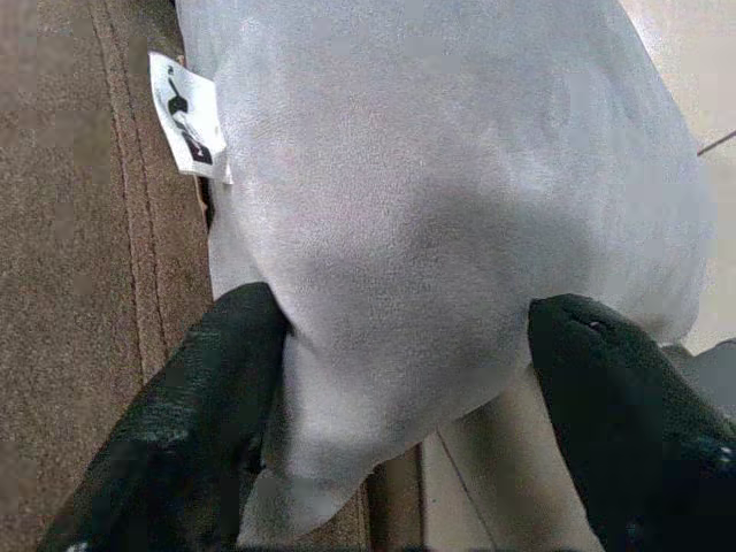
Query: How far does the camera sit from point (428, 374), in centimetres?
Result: 9.6 cm
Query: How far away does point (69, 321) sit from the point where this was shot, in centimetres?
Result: 12.4 cm
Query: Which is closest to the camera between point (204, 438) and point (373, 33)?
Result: point (204, 438)
